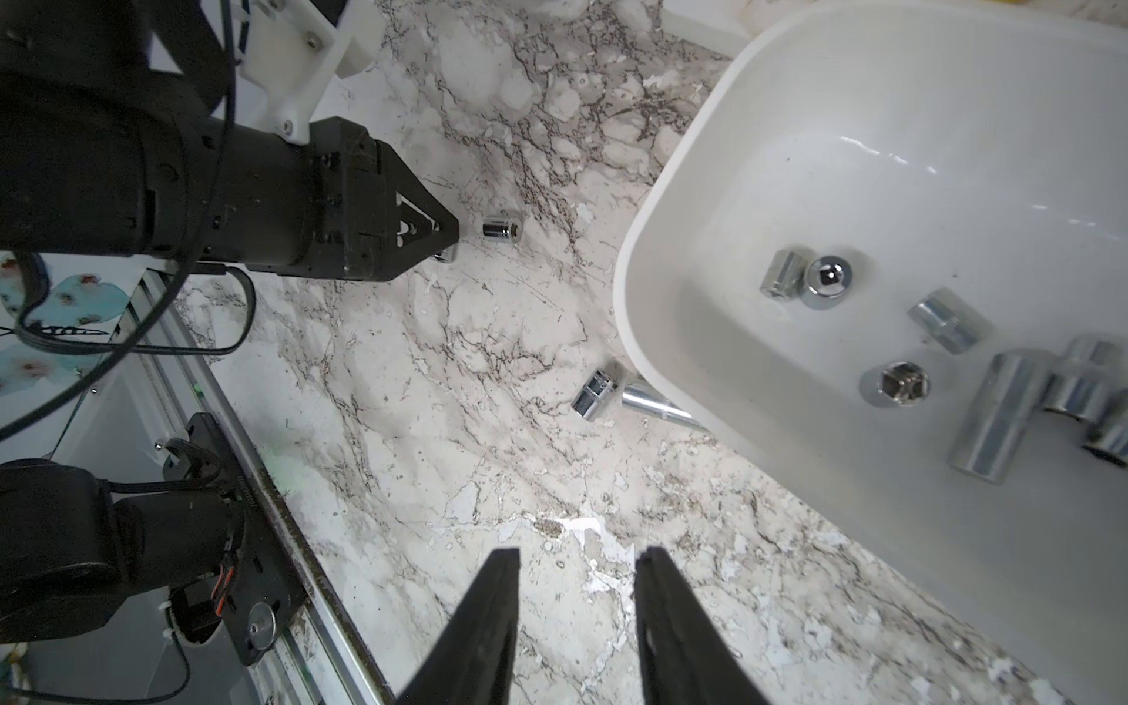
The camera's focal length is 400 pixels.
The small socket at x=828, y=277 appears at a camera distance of 17.9 centimetres.
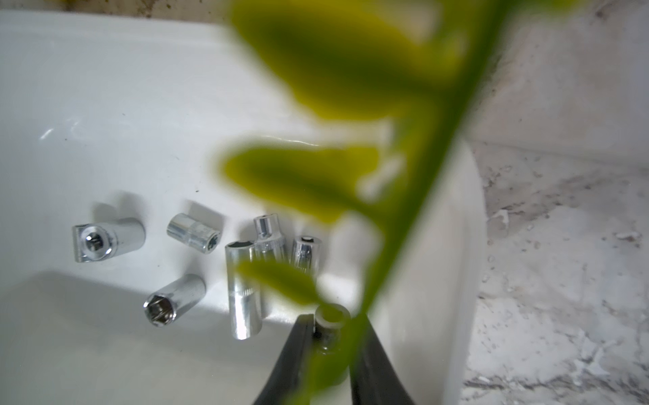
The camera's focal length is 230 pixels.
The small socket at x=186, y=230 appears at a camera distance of 12.5 centimetres.
